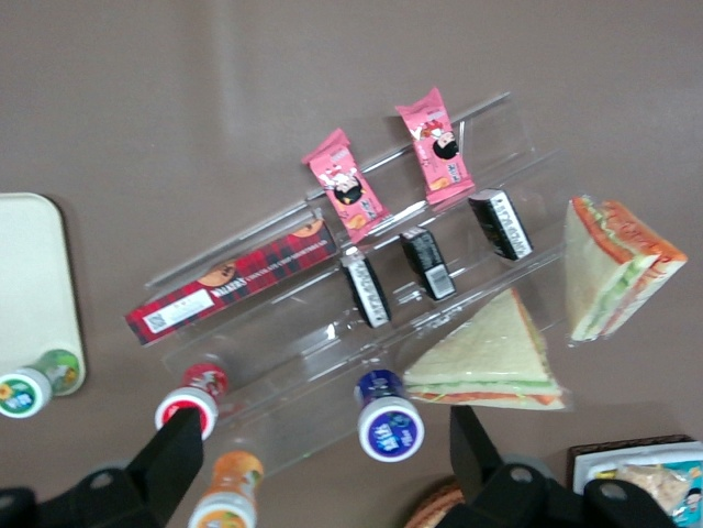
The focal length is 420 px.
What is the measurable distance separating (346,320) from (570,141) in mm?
388

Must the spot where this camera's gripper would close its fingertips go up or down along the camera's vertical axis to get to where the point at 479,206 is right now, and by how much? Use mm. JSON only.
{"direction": "up", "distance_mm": 116}

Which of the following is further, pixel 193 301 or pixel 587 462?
pixel 587 462

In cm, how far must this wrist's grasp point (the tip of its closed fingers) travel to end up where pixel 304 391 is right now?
44.8

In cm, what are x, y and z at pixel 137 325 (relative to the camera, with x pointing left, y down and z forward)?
(23.5, 6.5, 45.3)

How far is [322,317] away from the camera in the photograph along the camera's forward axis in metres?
0.570

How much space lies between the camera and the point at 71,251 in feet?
1.775

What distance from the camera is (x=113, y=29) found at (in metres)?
0.502

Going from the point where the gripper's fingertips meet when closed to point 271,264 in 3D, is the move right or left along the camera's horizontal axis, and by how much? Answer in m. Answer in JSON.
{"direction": "left", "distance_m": 0.081}

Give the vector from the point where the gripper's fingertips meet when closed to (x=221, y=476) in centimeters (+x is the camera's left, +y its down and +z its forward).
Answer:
(12.4, 15.6, 26.0)

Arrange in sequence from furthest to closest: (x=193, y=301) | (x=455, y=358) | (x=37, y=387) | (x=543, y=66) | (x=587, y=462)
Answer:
(x=587, y=462), (x=543, y=66), (x=37, y=387), (x=193, y=301), (x=455, y=358)

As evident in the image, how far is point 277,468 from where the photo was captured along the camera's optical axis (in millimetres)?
599

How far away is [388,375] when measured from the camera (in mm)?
430

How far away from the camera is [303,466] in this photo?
62.0 cm

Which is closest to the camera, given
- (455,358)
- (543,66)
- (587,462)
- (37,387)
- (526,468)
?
(526,468)

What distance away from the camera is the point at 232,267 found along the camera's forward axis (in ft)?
1.486

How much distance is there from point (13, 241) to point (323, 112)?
1.395ft

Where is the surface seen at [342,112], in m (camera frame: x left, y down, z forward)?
(0.018, -0.194, 0.540)

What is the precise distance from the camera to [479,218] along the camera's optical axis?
1.558 ft

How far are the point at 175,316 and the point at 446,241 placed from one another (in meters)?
0.352

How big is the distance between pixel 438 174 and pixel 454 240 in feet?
0.374

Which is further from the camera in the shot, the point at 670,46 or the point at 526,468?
the point at 670,46

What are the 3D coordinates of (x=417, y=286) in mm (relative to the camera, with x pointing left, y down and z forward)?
(-85, 30, 584)

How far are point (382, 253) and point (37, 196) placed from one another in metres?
0.442

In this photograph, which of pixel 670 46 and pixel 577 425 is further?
pixel 577 425

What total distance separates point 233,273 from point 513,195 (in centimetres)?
38.1

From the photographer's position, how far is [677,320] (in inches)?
24.71
